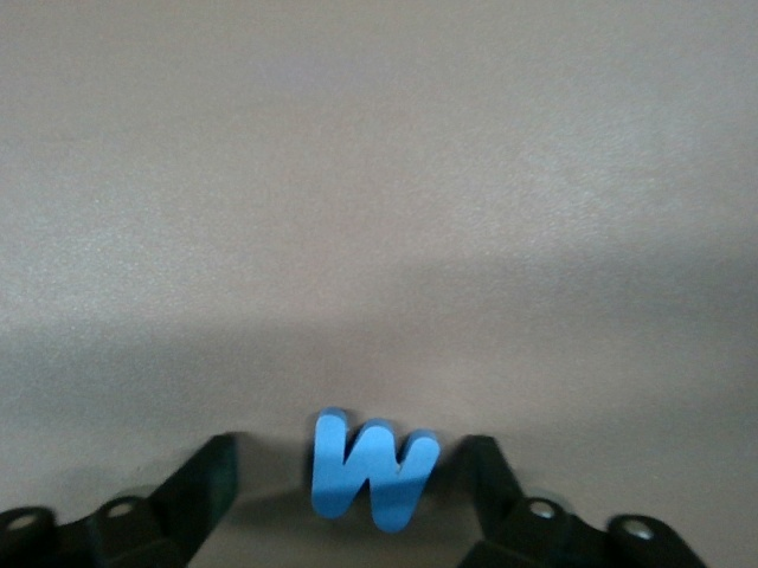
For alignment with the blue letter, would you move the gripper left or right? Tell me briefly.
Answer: From the hand's current position, the blue letter is to the right.
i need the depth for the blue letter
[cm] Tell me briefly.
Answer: The blue letter is at a depth of 14.0 cm.
